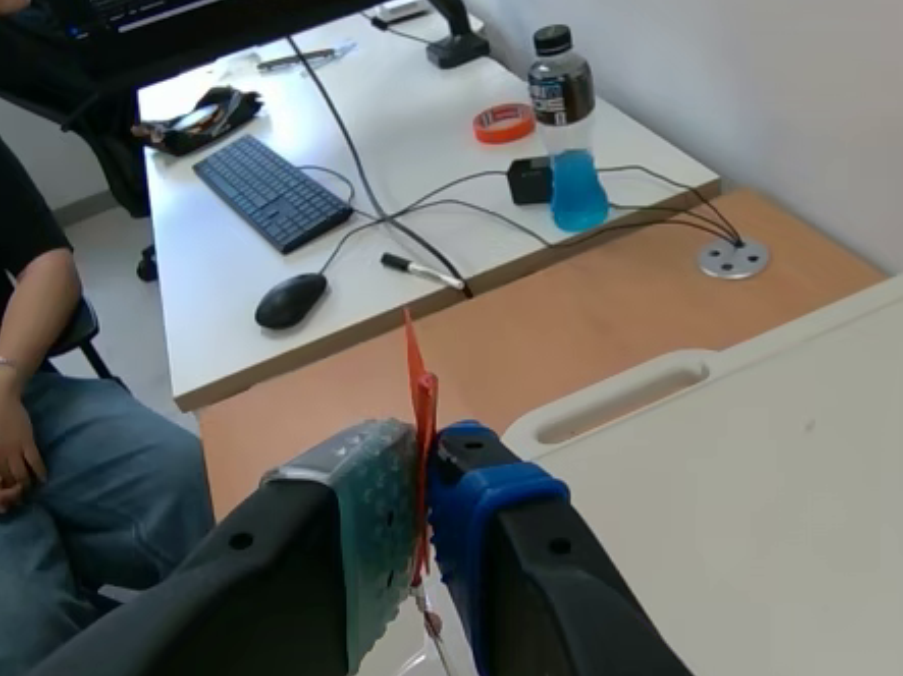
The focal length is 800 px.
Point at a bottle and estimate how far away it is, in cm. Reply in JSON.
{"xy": [563, 94], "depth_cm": 83.4}
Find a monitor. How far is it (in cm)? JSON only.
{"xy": [147, 17], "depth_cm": 110.3}
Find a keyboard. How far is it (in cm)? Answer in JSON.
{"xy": [278, 200], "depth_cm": 114.2}
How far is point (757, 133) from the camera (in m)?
0.897
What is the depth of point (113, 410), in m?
1.166
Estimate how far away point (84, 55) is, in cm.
110.7
